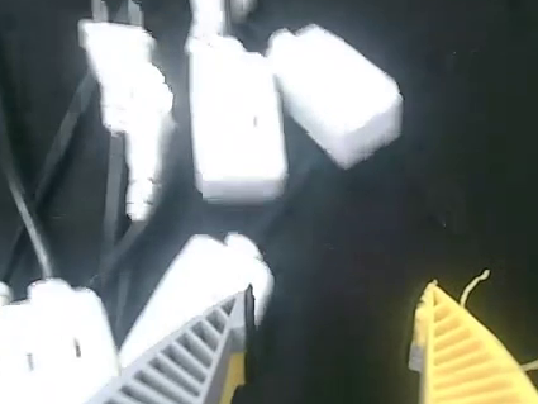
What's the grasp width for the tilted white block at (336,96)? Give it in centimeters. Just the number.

3.7

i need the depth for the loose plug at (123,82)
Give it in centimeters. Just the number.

21.3

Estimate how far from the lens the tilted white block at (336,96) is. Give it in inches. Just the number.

8.4

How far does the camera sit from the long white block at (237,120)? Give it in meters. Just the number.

0.207

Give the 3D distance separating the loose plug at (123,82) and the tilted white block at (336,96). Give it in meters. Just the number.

0.078

